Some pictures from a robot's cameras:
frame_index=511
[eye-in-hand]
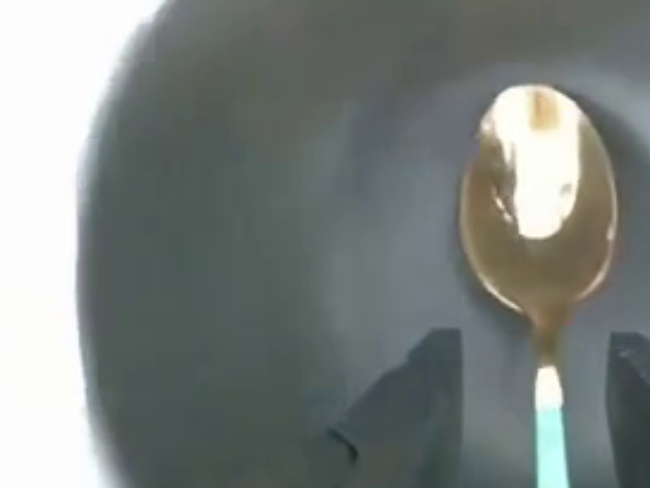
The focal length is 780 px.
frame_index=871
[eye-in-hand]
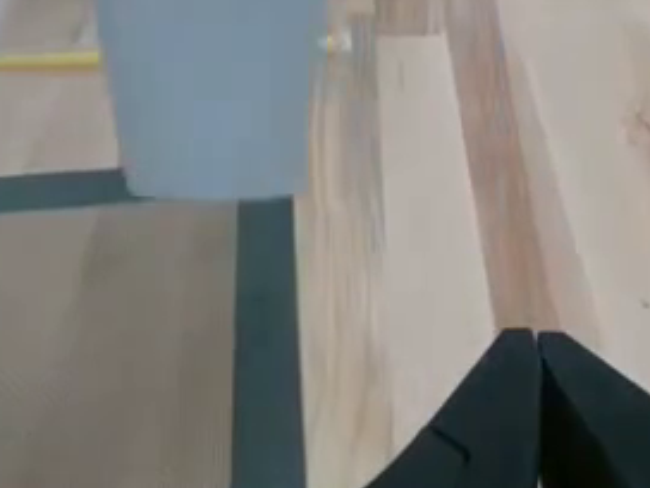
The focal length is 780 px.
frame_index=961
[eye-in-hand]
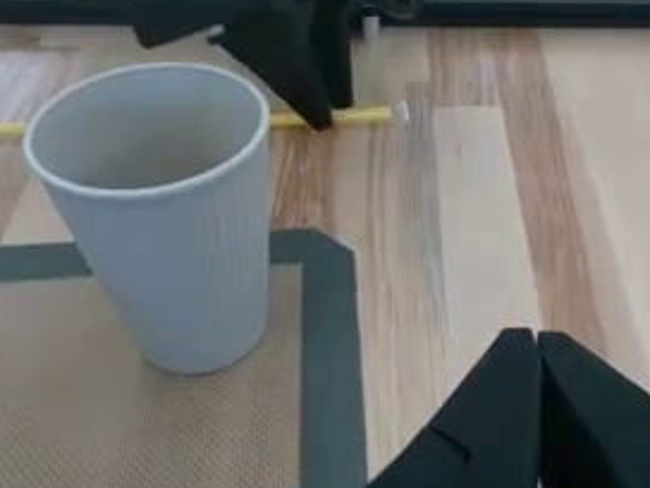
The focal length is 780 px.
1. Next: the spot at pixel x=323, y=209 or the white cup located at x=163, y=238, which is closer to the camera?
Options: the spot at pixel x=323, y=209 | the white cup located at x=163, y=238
the white cup located at x=163, y=238
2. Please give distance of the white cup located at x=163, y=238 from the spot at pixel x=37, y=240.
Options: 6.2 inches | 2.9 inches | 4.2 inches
6.2 inches
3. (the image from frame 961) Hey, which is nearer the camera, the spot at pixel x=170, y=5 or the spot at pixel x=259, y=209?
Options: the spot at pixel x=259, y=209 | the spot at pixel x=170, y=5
the spot at pixel x=259, y=209
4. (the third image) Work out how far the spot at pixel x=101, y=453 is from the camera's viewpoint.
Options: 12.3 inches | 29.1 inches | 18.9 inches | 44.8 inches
12.3 inches
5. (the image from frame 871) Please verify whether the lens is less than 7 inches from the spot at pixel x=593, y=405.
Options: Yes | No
Yes
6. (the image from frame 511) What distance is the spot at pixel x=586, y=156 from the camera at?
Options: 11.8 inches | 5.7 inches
5.7 inches
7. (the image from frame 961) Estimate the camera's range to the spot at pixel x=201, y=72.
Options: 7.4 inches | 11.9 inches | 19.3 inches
11.9 inches
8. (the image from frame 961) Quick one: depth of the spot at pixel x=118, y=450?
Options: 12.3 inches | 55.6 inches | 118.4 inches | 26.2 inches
12.3 inches
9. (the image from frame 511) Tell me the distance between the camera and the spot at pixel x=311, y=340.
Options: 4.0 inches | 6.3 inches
6.3 inches
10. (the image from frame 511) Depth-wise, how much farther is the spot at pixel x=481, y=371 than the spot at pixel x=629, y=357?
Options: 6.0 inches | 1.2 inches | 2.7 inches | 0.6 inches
2.7 inches
